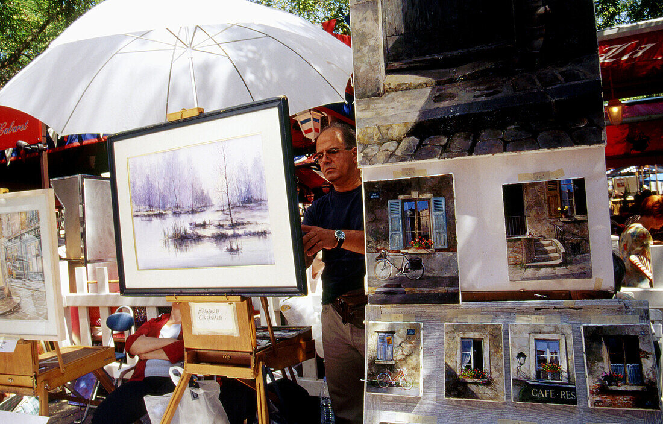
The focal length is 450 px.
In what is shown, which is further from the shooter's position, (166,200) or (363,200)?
(166,200)

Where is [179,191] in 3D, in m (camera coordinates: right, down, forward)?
(-0.57, -0.08, 1.67)

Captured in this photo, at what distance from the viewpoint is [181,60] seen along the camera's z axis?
8.72ft

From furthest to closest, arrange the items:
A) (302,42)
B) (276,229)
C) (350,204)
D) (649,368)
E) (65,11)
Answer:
(65,11) → (302,42) → (350,204) → (276,229) → (649,368)

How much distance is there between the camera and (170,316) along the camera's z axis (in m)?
2.63

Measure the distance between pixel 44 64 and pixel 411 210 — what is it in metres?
2.04

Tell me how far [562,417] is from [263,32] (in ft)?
7.87

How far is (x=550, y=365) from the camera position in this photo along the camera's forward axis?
3.55ft

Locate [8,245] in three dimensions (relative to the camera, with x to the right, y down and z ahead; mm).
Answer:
(-1585, 163, 2195)

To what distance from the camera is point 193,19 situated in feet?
4.85

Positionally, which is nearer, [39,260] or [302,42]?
[39,260]

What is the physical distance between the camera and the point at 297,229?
144cm

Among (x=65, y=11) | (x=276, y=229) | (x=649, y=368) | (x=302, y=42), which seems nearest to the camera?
(x=649, y=368)

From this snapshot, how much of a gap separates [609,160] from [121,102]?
20.2ft

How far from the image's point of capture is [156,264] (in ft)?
5.75

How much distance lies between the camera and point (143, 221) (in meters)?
1.77

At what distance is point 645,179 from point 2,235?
746 inches

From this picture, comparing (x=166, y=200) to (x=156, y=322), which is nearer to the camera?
(x=166, y=200)

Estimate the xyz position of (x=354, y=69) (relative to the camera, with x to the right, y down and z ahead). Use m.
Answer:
(0.07, -0.40, 1.27)

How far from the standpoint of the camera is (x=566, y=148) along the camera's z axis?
1.06 metres

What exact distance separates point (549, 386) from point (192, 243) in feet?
4.04

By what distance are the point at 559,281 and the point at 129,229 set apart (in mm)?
1550

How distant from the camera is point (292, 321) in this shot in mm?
2811
